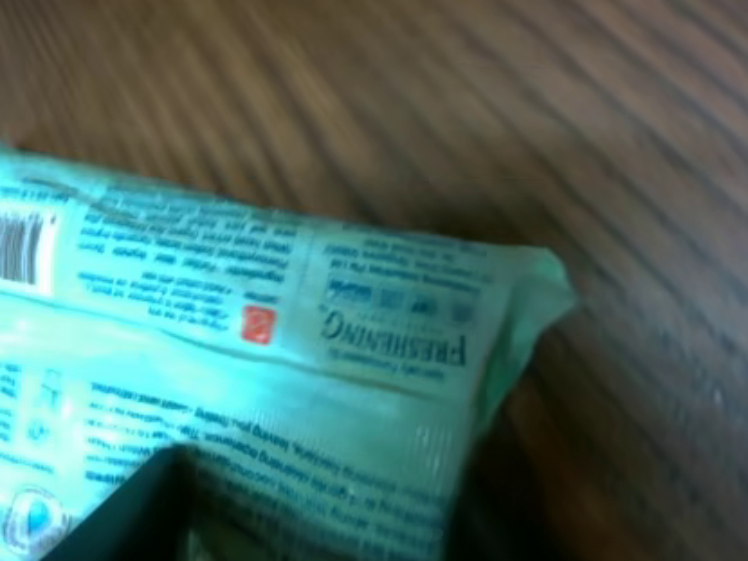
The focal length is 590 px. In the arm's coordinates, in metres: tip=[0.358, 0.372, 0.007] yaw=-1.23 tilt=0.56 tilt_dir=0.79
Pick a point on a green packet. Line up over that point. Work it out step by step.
Green packet: pixel (291, 341)
Spot straight below the gripper: (307, 482)
Gap right in the image ≈ 0.000 m
Gap up in the image ≈ 0.023 m
Image right, in the arm's axes = (cos(yaw), sin(yaw)) = (cos(-1.23), sin(-1.23)) = (0.334, -0.942)
Image up, in the arm's axes = (-sin(yaw), cos(yaw)) = (0.942, 0.334)
Move = gap right × image right + gap up × image up = 0.000 × (0.334, -0.942) + 0.023 × (0.942, 0.334) = (0.022, 0.008) m
Target = tip + move = (0.358, 0.372) + (0.022, 0.008) = (0.380, 0.380) m
Distance to move = √(0.022² + 0.008²) = 0.023 m
Lined up already (within 0.02 m)? 0.023 ≥ 0.02, so no
